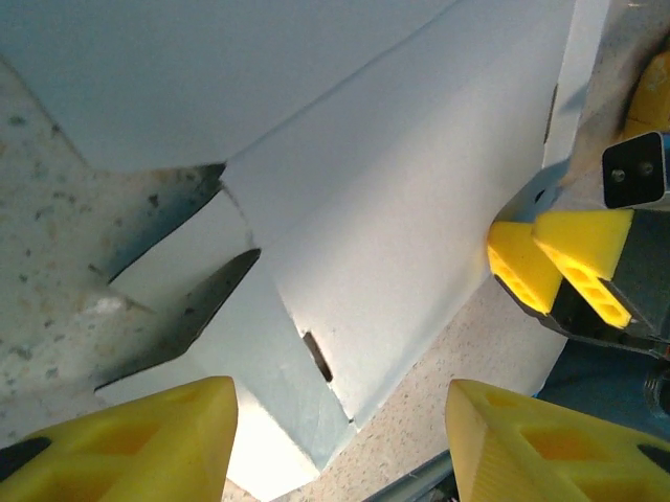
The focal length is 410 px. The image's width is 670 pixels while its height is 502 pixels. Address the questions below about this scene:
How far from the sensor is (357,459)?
0.252 metres

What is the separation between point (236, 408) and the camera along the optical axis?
0.093 meters

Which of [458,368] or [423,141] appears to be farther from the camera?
[458,368]

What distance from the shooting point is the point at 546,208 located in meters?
0.304

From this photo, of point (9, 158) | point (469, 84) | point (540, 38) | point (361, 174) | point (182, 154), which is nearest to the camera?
point (9, 158)

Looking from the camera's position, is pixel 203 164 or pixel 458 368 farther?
pixel 458 368

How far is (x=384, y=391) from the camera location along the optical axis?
23.5 cm

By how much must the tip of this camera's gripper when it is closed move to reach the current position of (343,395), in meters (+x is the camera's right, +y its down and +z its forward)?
(0.003, 0.039, 0.111)

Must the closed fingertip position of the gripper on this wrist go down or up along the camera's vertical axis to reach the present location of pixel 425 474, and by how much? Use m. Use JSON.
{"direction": "down", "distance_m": 0.174}

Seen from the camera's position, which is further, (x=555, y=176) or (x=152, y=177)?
(x=555, y=176)

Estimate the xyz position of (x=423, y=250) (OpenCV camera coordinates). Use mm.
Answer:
(44, 0, 201)

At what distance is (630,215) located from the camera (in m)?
0.180

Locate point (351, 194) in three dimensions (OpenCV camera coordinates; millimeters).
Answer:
(6, -20, 147)

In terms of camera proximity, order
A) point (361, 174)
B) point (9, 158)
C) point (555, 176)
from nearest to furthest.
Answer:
point (9, 158) → point (361, 174) → point (555, 176)

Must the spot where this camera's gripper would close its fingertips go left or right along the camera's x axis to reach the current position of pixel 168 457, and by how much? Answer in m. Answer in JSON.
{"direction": "left", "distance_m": 0.026}

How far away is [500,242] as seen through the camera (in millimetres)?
241

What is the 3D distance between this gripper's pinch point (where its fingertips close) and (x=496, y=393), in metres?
0.034

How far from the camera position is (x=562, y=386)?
73.1 cm

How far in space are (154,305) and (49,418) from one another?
0.037 meters

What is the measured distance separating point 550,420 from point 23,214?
10.6 cm

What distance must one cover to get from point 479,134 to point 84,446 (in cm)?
19.1

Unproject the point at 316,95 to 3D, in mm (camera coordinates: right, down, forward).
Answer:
(-5, -45, 119)

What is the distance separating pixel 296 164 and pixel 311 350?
0.081 metres

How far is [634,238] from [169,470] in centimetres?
20.1

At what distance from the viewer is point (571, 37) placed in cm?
22.1

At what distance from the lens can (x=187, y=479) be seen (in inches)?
2.64

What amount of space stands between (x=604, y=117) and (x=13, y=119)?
381 mm
